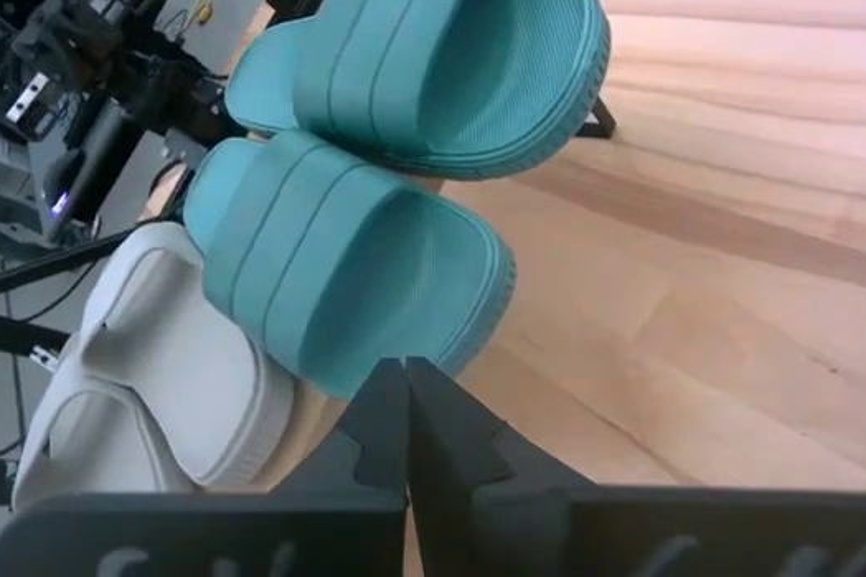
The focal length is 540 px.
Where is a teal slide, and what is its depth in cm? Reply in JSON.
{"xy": [357, 272], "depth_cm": 22.6}
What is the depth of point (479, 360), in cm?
38.1
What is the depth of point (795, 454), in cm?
24.9
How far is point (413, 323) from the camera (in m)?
0.216
